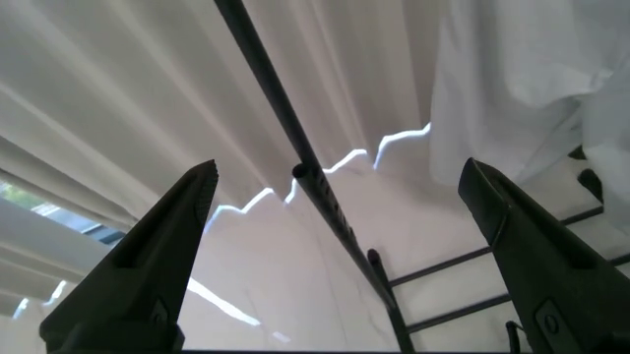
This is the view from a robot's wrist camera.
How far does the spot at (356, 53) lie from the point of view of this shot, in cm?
103.1
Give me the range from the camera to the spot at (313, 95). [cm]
113.2
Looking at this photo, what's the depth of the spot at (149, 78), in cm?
93.3
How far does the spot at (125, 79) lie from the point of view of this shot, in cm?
91.9
